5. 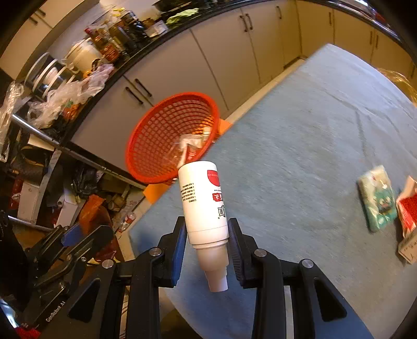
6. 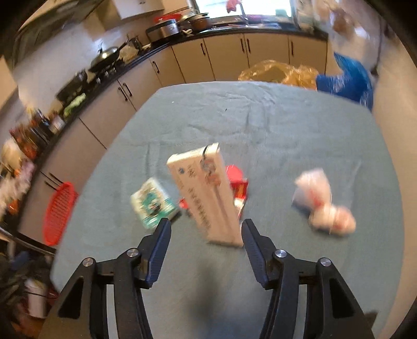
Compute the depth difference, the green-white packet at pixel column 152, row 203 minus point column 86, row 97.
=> Something like -488 mm.
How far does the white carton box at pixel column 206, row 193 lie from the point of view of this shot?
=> The white carton box at pixel column 206, row 193 sits about 147 mm away.
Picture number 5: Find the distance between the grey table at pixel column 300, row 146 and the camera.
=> It's 187 mm away.
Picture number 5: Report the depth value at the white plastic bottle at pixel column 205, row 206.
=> It's about 103 mm away.
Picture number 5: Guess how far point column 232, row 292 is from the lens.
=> Looks like 158 mm.
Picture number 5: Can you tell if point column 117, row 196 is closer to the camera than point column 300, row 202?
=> No
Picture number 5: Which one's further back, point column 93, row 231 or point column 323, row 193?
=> Point column 323, row 193 lies farther out.
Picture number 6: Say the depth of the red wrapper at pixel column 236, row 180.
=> Close to 198 mm.
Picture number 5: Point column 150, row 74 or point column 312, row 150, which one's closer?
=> Point column 312, row 150 sits closer.
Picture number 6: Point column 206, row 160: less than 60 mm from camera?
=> No
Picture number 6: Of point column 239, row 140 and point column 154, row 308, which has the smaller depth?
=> It looks like point column 154, row 308 is nearer.
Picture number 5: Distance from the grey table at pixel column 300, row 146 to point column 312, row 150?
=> I get 19 mm.
